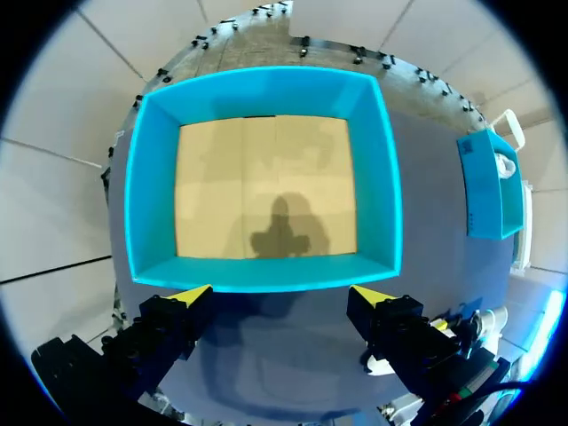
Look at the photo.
Can you measure pixel (x=348, y=220) to pixel (x=226, y=264) in millimetres?
Answer: Looks like 236 mm.
Estimate, in the real 3D scene, the distance from pixel (x=262, y=195) to pixel (x=265, y=82). Answer in millimetres.
Answer: Somewhere around 200 mm.
Looking at this photo, what's the depth of pixel (x=265, y=82) in millimetres?
Answer: I'd estimate 235 mm.
Would you say pixel (x=249, y=310) sits under 140 mm away from the camera? True or false?
Answer: False.
Camera-to-pixel (x=262, y=195) range in millimetres?
Answer: Roughly 340 mm.
distance camera pixel (x=348, y=220)
Answer in millimetres.
Answer: About 344 mm from the camera.
How far off is pixel (x=226, y=264) from whoever took this picture in millimetres?
Answer: About 301 mm.
What's the distance from my viewpoint to pixel (x=179, y=206) in millimetres?
Answer: About 336 mm from the camera.
